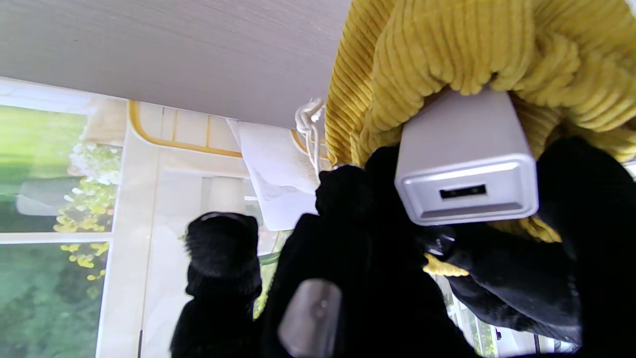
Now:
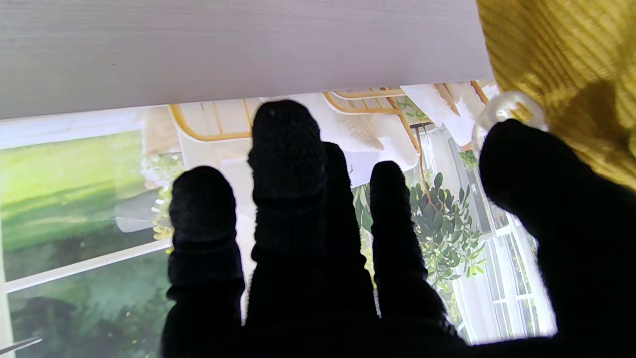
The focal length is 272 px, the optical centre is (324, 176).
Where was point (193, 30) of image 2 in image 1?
[159, 27]
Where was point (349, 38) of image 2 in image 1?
[314, 80]
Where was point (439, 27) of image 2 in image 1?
hidden
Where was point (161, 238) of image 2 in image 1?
[61, 231]
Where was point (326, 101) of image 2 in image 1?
[292, 139]
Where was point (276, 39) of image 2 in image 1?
[243, 61]
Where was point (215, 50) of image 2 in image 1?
[180, 55]
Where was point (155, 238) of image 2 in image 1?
[54, 229]
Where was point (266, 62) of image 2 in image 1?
[231, 82]
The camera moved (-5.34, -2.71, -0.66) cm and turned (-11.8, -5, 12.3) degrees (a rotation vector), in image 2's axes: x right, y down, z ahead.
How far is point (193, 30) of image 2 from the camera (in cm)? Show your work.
Same point in image 1: (159, 27)
Lens distortion: small
Without the rotation = (159, 27) rotated by (11.8, 5, -12.3) degrees = (136, -2)
Parallax in x = 136 - 193 = -57 px
Pixels from centre = 136 - 324 = -188 px
Depth = (focal length * move right - pixels from centre * move ahead) / parallax = (272 * (-5.34) - (-188) * (-0.66)) / (-57) = (-1452.48 - 124.08) / (-57) = -1576.56 / (-57) = 27.7 cm
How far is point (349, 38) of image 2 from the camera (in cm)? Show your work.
Same point in image 1: (314, 80)
Lens distortion: small
Without the rotation = (314, 80) rotated by (11.8, 5, -12.3) degrees = (309, 14)
Parallax in x = 309 - 349 = -40 px
Pixels from centre = 309 - 324 = -15 px
Depth = (focal length * move right - pixels from centre * move ahead) / parallax = (272 * (-5.34) - (-15) * (-0.66)) / (-40) = (-1452.48 - 9.9) / (-40) = -1462.38 / (-40) = 36.6 cm
